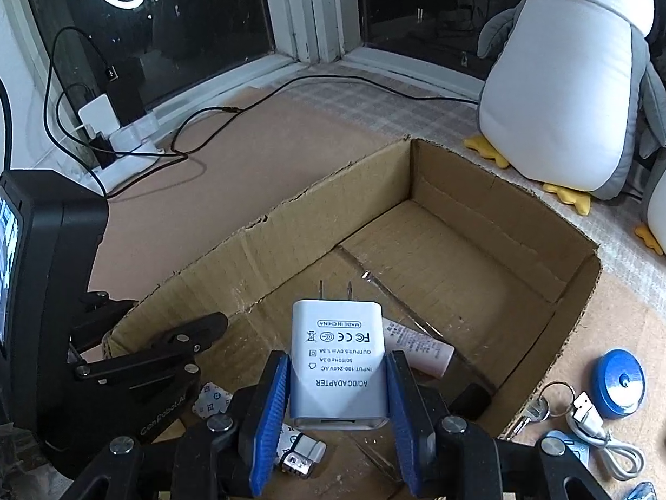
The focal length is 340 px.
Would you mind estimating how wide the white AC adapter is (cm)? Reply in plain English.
The width of the white AC adapter is 3.2cm.

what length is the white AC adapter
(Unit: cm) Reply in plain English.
The longest visible dimension of the white AC adapter is 4.8cm.

